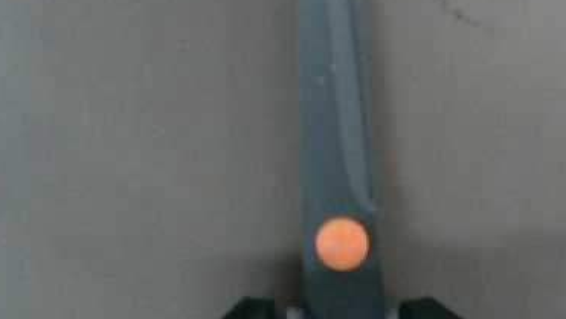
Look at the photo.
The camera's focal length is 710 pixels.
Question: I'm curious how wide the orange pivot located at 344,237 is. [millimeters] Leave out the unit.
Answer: 10

